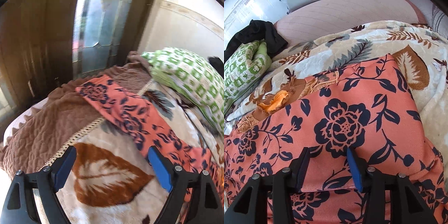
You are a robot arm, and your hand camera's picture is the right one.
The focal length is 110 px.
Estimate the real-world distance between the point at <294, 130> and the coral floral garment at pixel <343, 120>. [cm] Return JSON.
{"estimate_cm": 7.3}
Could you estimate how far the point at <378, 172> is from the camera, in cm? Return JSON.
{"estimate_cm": 6.7}
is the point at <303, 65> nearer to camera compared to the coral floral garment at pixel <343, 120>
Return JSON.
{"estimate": false}
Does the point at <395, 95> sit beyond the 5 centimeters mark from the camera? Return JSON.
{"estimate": true}
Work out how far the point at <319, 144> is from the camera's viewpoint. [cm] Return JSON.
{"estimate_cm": 12.5}
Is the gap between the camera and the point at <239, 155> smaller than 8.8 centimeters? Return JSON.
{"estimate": false}
